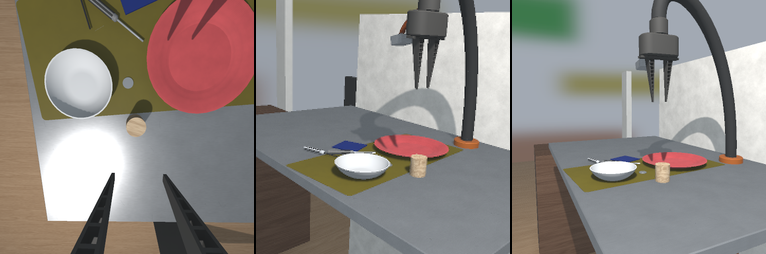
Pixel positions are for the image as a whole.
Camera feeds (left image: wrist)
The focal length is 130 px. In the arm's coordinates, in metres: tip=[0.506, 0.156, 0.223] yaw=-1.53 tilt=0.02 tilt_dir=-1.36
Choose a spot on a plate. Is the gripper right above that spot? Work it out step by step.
Plate: pixel (202, 53)
Where the gripper would land: (130, 126)
Gap right in the picture ≈ 0.157 m
Gap up in the picture ≈ 0.159 m
Picture right, in the arm's axes = (cos(yaw), sin(yaw)) = (cos(-1.53), sin(-1.53)) = (0.041, -0.999)
Picture up, in the arm's axes = (-sin(yaw), cos(yaw)) = (0.999, 0.041)
Move = gap right * picture right + gap up * picture up = 0.157 * (0.041, -0.999) + 0.159 * (0.999, 0.041) = (0.165, -0.150) m
Goal = tip + move = (0.506, 0.156) + (0.165, -0.150) = (0.671, 0.006) m
Distance to move = sqrt(0.165^2 + (-0.150)^2) = 0.223 m
Lined up (within 0.02 m)? 0.223 >= 0.02, so no
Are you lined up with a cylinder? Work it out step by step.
Cylinder: pixel (135, 125)
Where the gripper would land: (130, 126)
Gap right in the picture ≈ 0.011 m
Gap up in the picture ≈ 0.002 m
Picture right, in the arm's axes = (cos(yaw), sin(yaw)) = (cos(-1.53), sin(-1.53)) = (0.041, -0.999)
Picture up, in the arm's axes = (-sin(yaw), cos(yaw)) = (0.999, 0.041)
Move = gap right * picture right + gap up * picture up = 0.011 * (0.041, -0.999) + 0.002 * (0.999, 0.041) = (0.002, -0.011) m
Goal = tip + move = (0.506, 0.156) + (0.002, -0.011) = (0.508, 0.145) m
Distance to move = sqrt(0.002^2 + (-0.011)^2) = 0.011 m
Lined up (within 0.02 m)? 0.011 < 0.02, so yes
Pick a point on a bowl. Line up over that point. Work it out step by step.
Bowl: pixel (78, 83)
Where the gripper would land: (130, 126)
Gap right in the picture ≈ -0.123 m
Gap up in the picture ≈ 0.089 m
Picture right, in the arm's axes = (cos(yaw), sin(yaw)) = (cos(-1.53), sin(-1.53)) = (0.041, -0.999)
Picture up, in the arm's axes = (-sin(yaw), cos(yaw)) = (0.999, 0.041)
Move = gap right * picture right + gap up * picture up = -0.123 * (0.041, -0.999) + 0.089 * (0.999, 0.041) = (0.084, 0.127) m
Goal = tip + move = (0.506, 0.156) + (0.084, 0.127) = (0.590, 0.283) m
Distance to move = sqrt(0.084^2 + 0.127^2) = 0.152 m
Lined up before the move (within 0.02 m)? 0.152 >= 0.02, so no
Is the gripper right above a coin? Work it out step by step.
Coin: pixel (128, 82)
Where the gripper would land: (130, 126)
Gap right in the picture ≈ -0.007 m
Gap up in the picture ≈ 0.094 m
Picture right, in the arm's axes = (cos(yaw), sin(yaw)) = (cos(-1.53), sin(-1.53)) = (0.041, -0.999)
Picture up, in the arm's axes = (-sin(yaw), cos(yaw)) = (0.999, 0.041)
Move = gap right * picture right + gap up * picture up = -0.007 * (0.041, -0.999) + 0.094 * (0.999, 0.041) = (0.094, 0.011) m
Goal = tip + move = (0.506, 0.156) + (0.094, 0.011) = (0.600, 0.167) m
Distance to move = sqrt(0.094^2 + 0.011^2) = 0.095 m
Lined up (within 0.02 m)? 0.095 >= 0.02, so no
